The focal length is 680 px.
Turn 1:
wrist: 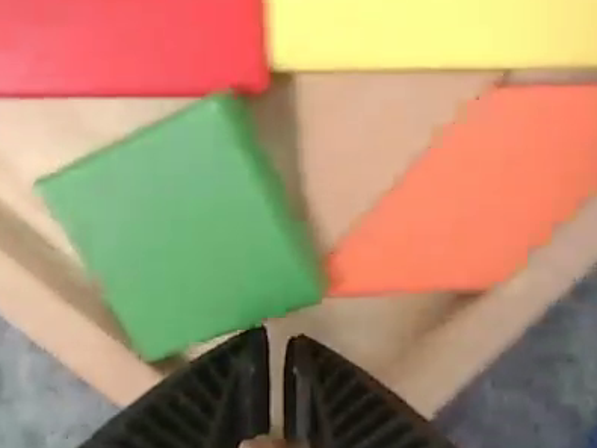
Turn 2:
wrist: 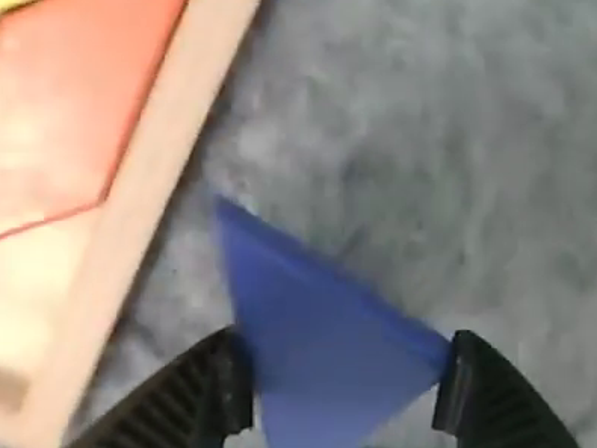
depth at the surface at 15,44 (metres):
0.115
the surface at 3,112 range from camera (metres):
0.120
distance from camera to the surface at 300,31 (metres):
0.122
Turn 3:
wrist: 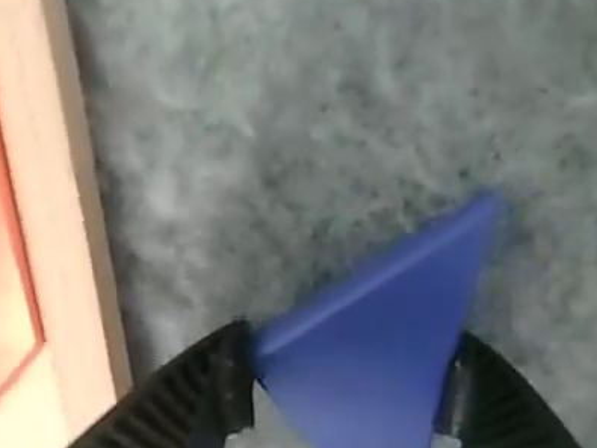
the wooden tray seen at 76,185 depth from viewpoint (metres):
0.101
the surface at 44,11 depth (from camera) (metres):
0.094
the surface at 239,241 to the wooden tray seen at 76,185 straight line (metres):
0.027
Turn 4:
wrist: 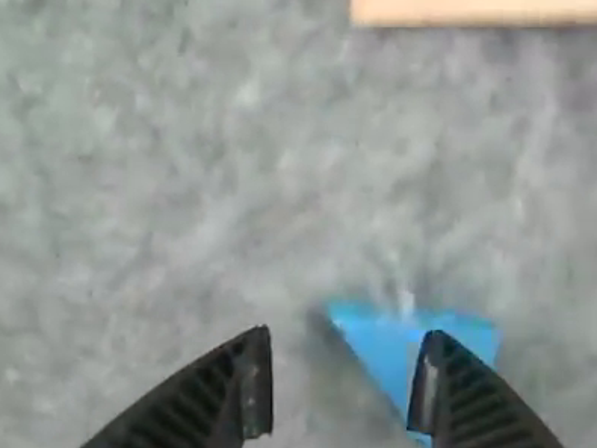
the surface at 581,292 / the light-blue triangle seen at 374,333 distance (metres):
0.042
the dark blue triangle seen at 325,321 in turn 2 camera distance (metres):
0.109
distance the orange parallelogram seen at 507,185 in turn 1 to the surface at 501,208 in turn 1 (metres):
0.004
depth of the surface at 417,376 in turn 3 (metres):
0.109
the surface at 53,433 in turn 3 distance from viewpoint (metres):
0.124
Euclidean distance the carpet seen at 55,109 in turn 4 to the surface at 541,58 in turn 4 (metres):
0.085
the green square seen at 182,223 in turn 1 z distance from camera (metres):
0.110
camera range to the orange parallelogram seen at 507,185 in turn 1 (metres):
0.115
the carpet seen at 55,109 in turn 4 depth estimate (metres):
0.124
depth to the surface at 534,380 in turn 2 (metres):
0.148
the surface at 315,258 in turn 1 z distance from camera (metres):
0.115
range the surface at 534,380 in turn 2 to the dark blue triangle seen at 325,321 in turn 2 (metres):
0.064
